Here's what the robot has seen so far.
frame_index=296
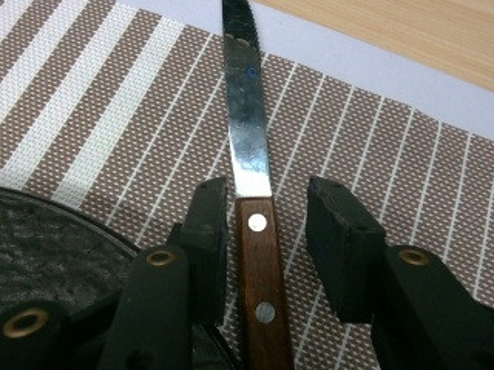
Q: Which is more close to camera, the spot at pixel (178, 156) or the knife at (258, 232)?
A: knife at (258, 232)
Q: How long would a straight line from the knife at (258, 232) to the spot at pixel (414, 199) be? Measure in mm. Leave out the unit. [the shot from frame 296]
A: 66
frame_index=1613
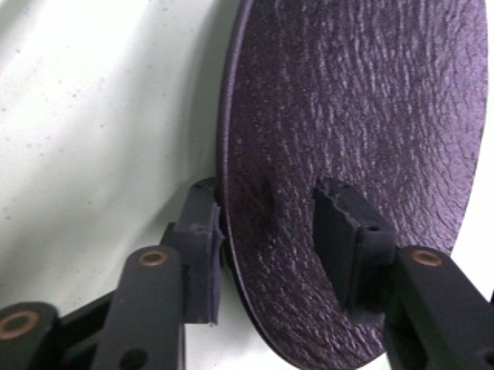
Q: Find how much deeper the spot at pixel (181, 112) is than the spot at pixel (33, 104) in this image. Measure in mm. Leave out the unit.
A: 24
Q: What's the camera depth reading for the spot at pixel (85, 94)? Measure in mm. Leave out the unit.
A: 82
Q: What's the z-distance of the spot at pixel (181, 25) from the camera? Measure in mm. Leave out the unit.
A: 95
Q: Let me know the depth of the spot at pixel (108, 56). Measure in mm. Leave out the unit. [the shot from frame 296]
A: 141
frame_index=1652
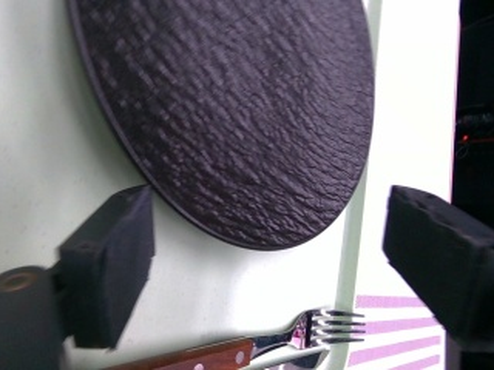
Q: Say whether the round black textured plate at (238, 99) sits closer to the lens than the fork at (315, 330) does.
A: yep
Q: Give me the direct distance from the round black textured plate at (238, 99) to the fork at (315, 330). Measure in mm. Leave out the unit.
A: 159
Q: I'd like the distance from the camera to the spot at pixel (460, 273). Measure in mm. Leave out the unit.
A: 70
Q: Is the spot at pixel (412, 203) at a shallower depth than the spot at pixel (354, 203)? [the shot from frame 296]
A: nope
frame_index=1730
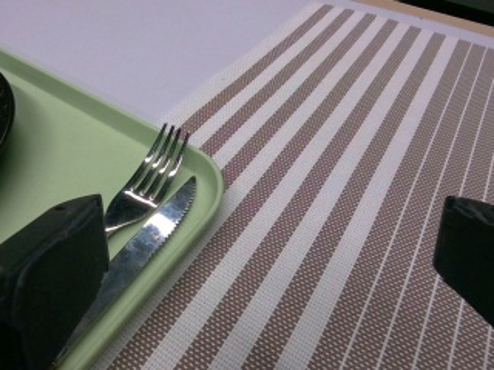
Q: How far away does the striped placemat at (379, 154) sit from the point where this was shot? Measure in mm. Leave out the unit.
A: 219
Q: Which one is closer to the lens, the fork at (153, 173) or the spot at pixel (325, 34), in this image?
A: fork at (153, 173)
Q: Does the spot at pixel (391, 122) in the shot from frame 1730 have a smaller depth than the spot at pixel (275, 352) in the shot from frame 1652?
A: nope
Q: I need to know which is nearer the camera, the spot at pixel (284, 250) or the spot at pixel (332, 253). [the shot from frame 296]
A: spot at pixel (332, 253)
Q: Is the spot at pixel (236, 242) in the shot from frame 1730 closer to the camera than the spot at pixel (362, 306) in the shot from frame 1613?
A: nope
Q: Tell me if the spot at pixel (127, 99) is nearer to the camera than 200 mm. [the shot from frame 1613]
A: yep
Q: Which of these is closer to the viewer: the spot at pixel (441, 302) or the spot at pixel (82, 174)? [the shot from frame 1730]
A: spot at pixel (441, 302)
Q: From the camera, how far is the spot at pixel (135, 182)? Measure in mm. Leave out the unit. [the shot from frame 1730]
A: 186
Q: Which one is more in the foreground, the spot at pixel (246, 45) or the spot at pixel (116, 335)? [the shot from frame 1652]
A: spot at pixel (116, 335)
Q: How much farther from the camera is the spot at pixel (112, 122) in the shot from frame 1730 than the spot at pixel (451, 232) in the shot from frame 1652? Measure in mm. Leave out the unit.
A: 144
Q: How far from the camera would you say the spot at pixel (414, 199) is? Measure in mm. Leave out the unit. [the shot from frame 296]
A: 127
